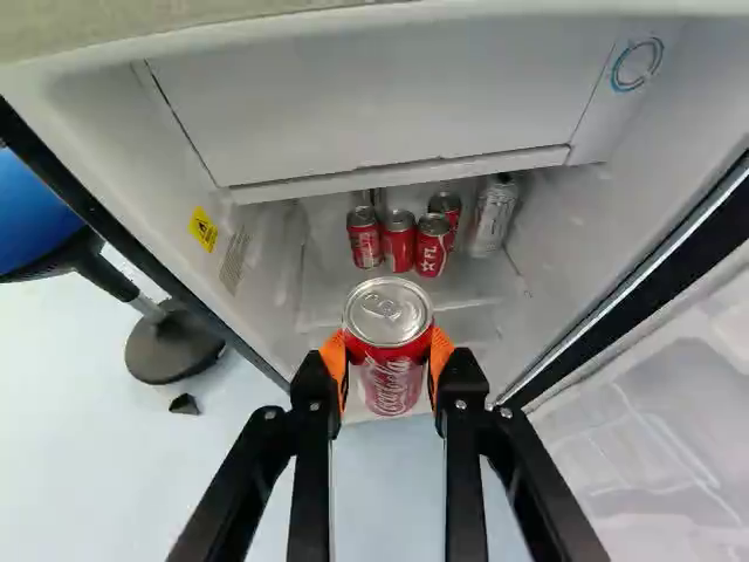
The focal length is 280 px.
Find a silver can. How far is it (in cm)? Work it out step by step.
Pixel: (493, 211)
Edge pixels: (474, 210), (511, 221)
Apparent size = sqrt((511 - 474)**2 + (221 - 210)**2) = 39 px
Physical size ~ 6.2 cm
Distance = focal length * physical size / apparent size = 280 * 6.2 / 39 = 44.5 cm
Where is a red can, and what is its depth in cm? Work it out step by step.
Pixel: (363, 227)
Edge pixels: (358, 206), (370, 267)
Apparent size = sqrt((370 - 358)**2 + (267 - 206)**2) = 62 px
Physical size ~ 10.4 cm
Distance = focal length * physical size / apparent size = 280 * 10.4 / 62 = 47.0 cm
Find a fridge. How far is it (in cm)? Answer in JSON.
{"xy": [259, 125], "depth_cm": 21.2}
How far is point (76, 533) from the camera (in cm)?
59.2
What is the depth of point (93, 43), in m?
0.106
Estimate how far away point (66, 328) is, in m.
0.921
